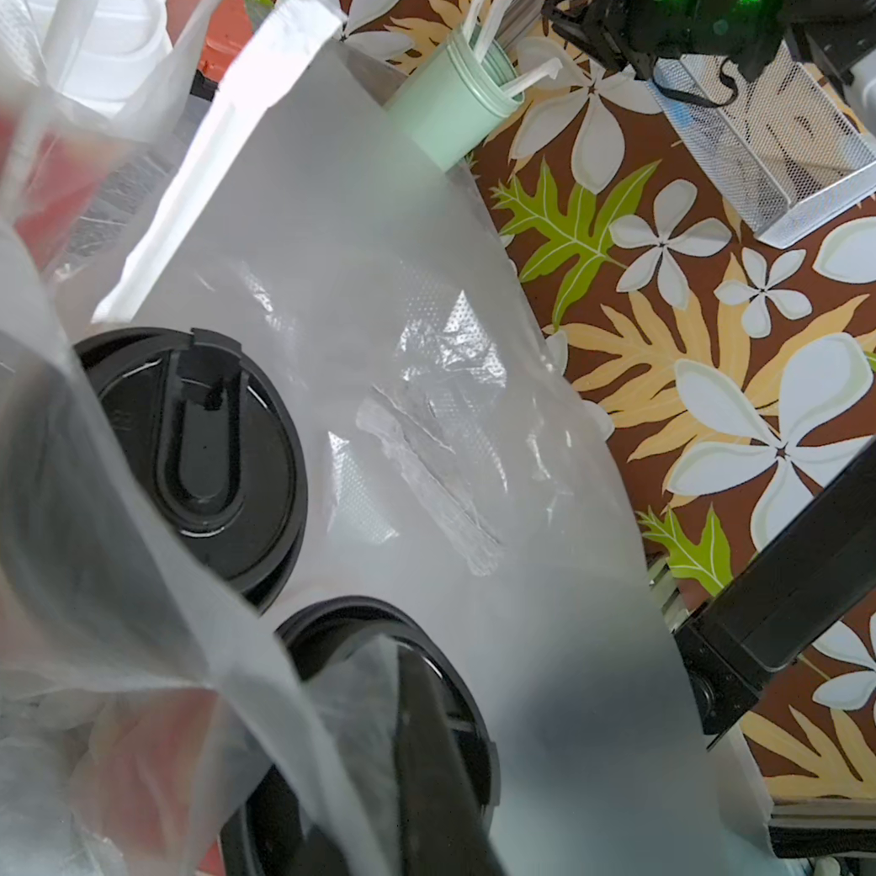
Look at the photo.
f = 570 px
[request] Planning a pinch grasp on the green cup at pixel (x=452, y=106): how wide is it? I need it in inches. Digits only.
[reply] 3.8
